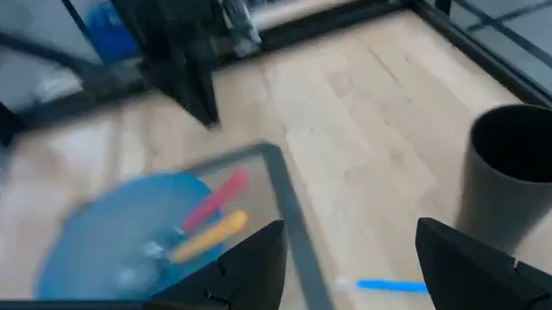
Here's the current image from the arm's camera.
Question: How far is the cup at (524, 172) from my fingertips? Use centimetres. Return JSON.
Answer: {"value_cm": 23.7}

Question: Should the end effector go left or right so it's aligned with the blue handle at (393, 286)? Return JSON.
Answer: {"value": "right"}

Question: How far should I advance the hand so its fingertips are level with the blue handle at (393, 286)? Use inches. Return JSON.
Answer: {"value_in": 6.1}

